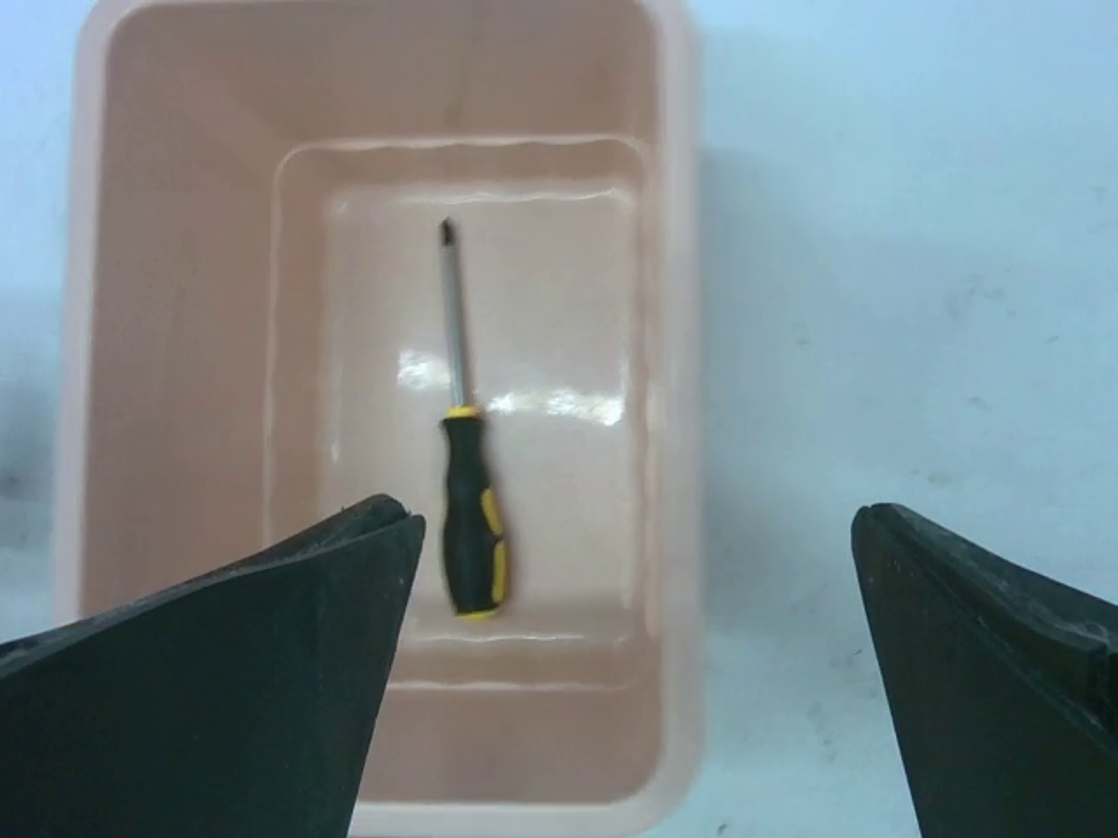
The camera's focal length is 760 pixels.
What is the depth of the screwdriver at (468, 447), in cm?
38.6
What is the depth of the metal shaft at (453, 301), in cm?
39.4
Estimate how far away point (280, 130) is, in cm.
34.3
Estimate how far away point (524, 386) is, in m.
0.387
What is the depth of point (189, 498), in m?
0.298
